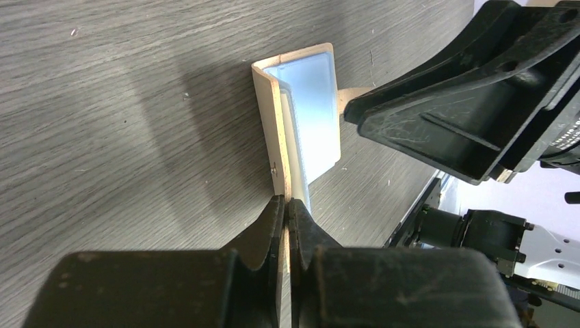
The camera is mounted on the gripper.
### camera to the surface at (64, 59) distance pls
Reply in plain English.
11.7 centimeters or so.

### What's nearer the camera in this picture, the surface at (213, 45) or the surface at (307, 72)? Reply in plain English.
That would be the surface at (213, 45).

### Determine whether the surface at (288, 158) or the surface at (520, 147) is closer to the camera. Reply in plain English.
Should be the surface at (288, 158).

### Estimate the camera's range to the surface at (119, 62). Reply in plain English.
Maybe 13.2 centimeters.

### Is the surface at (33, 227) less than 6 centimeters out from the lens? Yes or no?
No.

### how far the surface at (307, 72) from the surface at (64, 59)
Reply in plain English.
Somewhere around 14.5 centimeters.

